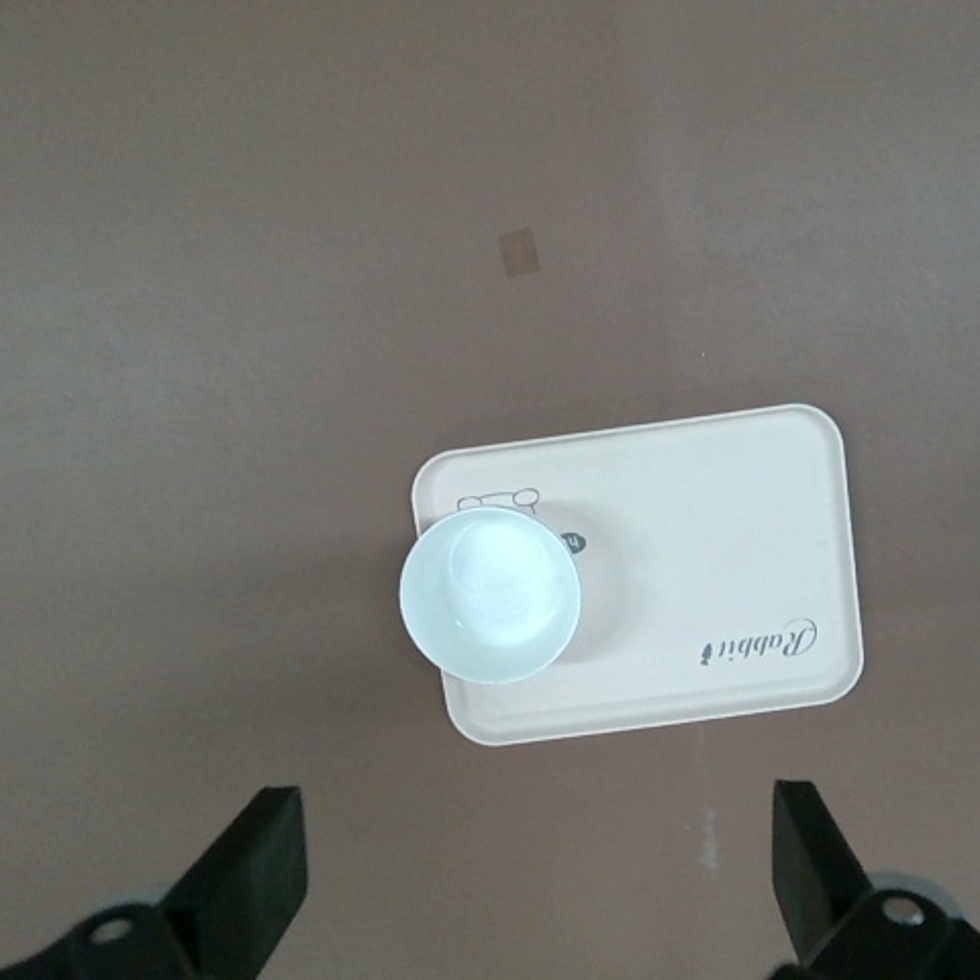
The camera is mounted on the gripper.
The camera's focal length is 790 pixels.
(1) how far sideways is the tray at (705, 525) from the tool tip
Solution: From here, 9.1 cm to the right.
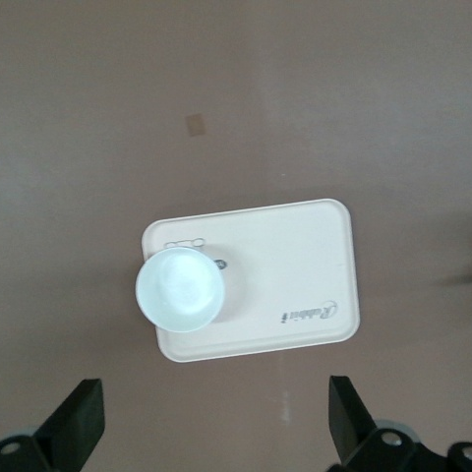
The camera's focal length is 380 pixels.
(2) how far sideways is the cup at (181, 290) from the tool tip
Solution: From here, 8.0 cm to the left.
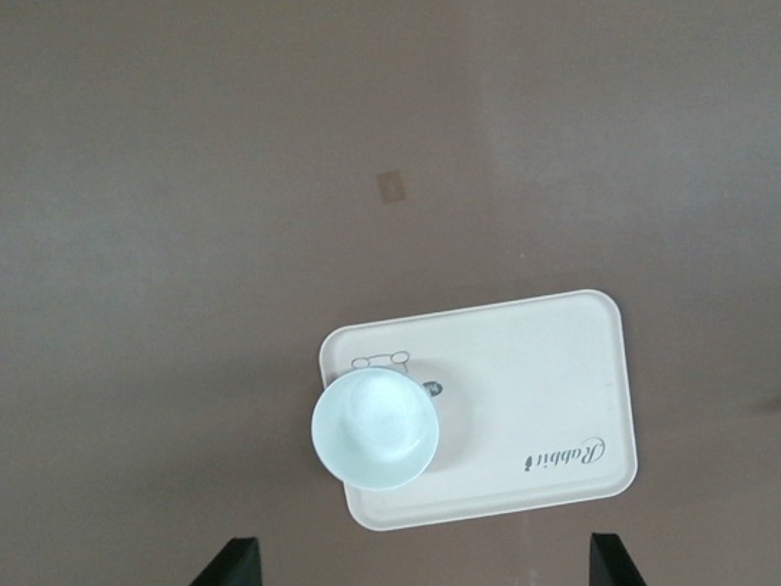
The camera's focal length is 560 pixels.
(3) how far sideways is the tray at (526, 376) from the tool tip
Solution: From here, 7.5 cm to the right.
